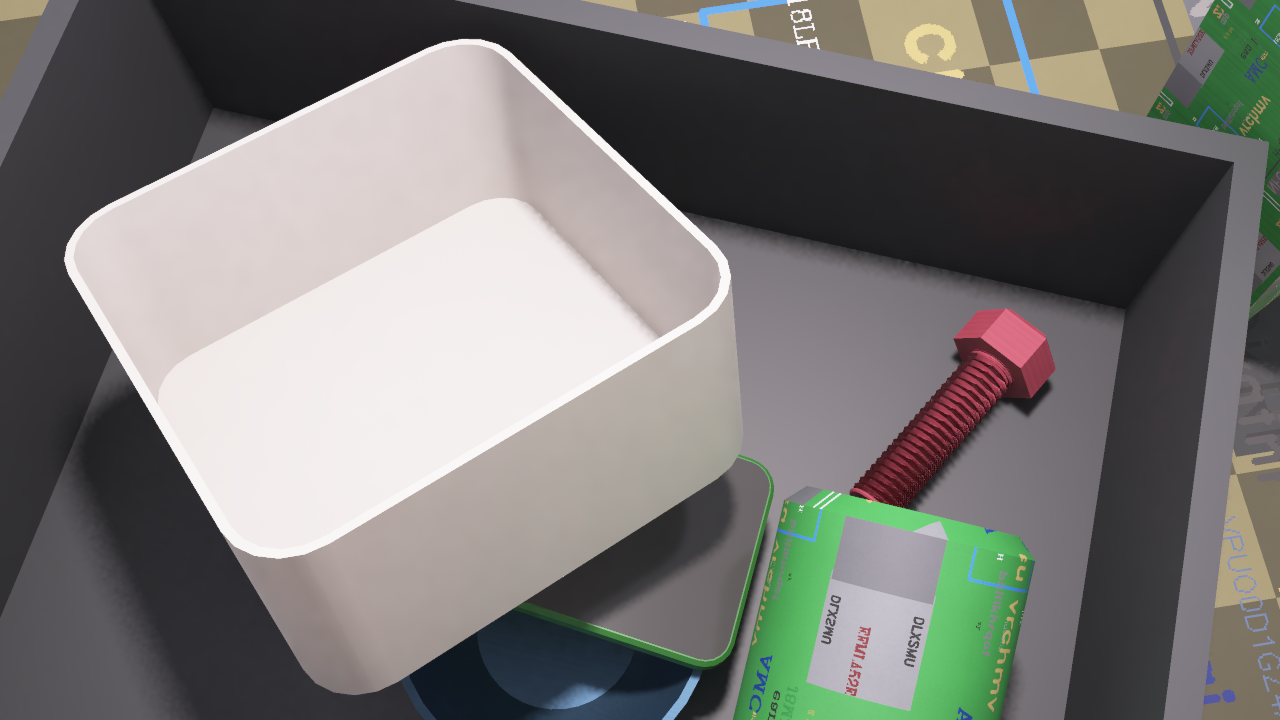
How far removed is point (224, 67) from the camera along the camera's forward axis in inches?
22.40

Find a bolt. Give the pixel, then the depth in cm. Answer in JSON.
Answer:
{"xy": [961, 403], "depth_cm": 52.5}

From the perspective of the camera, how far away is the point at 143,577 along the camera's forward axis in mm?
533

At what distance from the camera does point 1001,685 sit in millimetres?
430

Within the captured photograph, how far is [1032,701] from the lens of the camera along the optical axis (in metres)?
0.509

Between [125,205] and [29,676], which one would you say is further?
[29,676]

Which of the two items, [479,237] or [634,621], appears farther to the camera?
[479,237]

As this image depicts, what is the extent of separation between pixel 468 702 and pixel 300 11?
25.1 centimetres

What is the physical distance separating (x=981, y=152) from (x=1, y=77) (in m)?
0.412

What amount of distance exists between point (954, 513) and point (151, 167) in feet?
1.100

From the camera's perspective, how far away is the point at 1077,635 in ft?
1.693

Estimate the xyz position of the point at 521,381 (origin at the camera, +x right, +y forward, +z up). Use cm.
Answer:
(-3.9, 47.8, -0.7)

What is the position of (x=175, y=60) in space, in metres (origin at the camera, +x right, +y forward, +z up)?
(-0.181, 0.562, 0.117)

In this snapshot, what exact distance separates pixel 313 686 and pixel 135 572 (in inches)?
3.19

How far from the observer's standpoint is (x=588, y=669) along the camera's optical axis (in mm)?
513

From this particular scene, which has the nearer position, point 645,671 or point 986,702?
point 986,702

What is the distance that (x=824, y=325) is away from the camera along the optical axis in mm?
563

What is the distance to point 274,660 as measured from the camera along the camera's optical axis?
52.1cm
